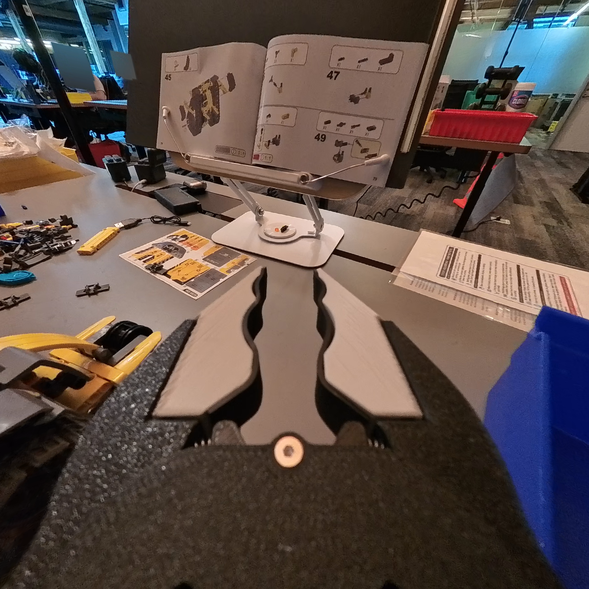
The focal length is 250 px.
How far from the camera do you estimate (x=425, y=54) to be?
0.23m

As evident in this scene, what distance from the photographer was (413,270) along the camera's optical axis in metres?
0.40

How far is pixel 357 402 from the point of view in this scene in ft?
0.22

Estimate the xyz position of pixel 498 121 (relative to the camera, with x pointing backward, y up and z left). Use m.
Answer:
(-1.140, 0.798, -0.939)

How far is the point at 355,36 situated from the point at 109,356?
368 millimetres

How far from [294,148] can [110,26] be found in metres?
7.94

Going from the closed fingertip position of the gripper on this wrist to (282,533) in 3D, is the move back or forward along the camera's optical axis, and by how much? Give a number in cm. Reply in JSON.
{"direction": "back", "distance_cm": 11.1}

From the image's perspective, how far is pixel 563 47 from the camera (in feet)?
13.14

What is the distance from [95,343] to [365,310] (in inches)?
8.28

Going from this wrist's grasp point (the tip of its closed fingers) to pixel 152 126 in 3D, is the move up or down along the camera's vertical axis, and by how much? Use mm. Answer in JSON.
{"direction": "up", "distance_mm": 252}

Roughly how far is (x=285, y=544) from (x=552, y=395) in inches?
10.86

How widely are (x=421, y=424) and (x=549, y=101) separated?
24.141 feet

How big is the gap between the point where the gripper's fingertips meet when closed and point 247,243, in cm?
32.1

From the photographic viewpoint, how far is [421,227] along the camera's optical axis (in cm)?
224.6

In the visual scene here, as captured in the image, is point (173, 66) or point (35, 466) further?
point (173, 66)

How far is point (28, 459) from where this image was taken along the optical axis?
0.10 metres

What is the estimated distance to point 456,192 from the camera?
117.94 inches

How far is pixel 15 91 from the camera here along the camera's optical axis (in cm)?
304.3

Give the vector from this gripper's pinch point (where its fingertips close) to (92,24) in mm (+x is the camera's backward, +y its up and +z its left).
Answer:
(-4666, 5247, 3939)

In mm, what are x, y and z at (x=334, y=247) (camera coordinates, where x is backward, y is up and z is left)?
(-446, 84, -72)

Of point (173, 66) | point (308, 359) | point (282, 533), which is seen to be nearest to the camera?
point (282, 533)

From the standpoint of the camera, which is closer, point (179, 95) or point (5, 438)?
point (5, 438)

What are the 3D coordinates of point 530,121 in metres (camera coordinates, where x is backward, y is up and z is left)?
(-1.096, 0.765, -1.048)

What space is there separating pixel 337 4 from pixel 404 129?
0.462 ft

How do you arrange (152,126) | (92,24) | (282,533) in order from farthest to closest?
(92,24)
(152,126)
(282,533)

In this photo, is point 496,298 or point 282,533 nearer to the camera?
point 282,533

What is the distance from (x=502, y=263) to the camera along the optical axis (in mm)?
424
